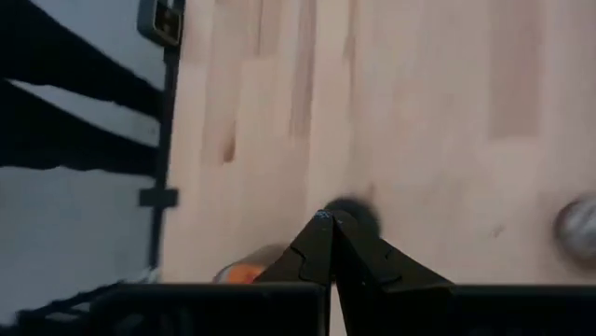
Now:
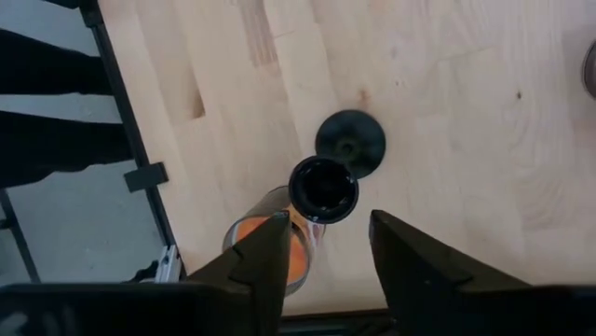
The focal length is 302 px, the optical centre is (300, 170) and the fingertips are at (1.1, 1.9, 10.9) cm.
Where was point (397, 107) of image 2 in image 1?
[397, 207]
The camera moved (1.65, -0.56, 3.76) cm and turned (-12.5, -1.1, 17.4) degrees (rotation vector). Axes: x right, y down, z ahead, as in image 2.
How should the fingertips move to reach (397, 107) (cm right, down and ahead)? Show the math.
In image 1: (397, 207)
Lens distortion: small
Corrected for the turn = (397, 207) rotated by (12.5, 1.1, -17.4) degrees = (401, 110)
Parallax in x = 401 - 397 = 4 px, too small to triangulate
Depth ~ 28.2 cm
Right of the camera = (x - centre x) * depth / focal length = (397 - 300) * 28.2 / 302 = 9.1 cm
Down from the camera = (y - centre y) * depth / focal length = (107 - 170) * 28.2 / 302 = -5.9 cm
From the fingertips = (right, down, depth) - fingertips = (9.1, -5.9, 28.2) - (1.1, 1.9, 10.9) = (8.0, -7.8, 17.3) cm
Between the fingers? no
